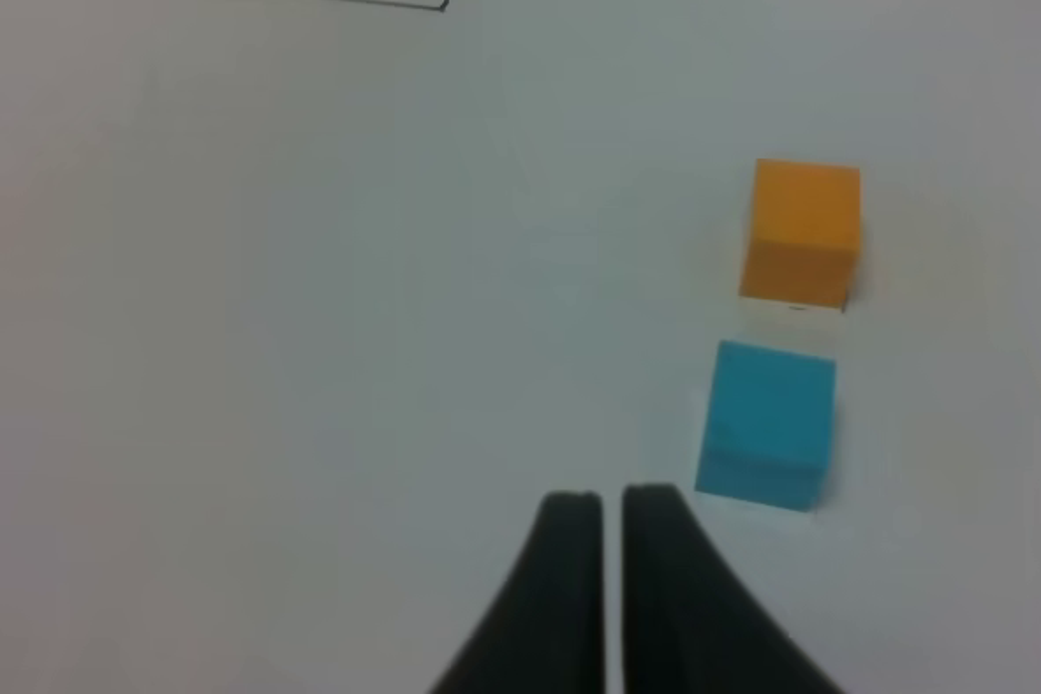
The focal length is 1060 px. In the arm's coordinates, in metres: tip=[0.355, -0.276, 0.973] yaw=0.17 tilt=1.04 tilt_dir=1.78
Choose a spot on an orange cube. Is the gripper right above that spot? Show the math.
Orange cube: pixel (802, 229)
Spot straight below the gripper: below the picture
Error right in the picture: about 0.074 m
Error up in the picture: about 0.204 m
Picture right, in the arm's axes = (cos(yaw), sin(yaw)) = (cos(0.17), sin(0.17)) = (0.986, 0.169)
Picture up, in the arm's axes = (-sin(yaw), cos(yaw)) = (-0.169, 0.986)
Move = error right * picture right + error up * picture up = 0.074 * (0.986, 0.169) + 0.204 * (-0.169, 0.986) = (0.038, 0.214) m
New position = tip + move = (0.355, -0.276) + (0.038, 0.214) = (0.393, -0.062) m
Length of the move = sqrt(0.038^2 + 0.214^2) = 0.217 m
Lined up (within 0.02 m)? 0.217 >= 0.02, so no
